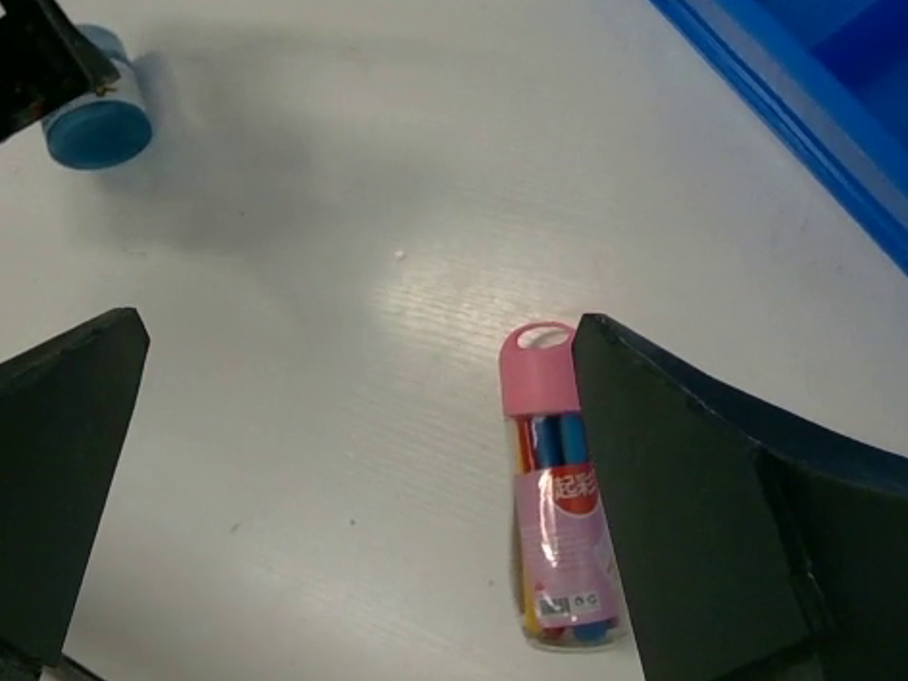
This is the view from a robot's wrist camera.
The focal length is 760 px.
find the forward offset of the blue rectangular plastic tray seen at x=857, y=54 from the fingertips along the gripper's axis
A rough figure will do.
~19 centimeters.
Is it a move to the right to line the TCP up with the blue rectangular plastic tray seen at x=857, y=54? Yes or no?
Yes.
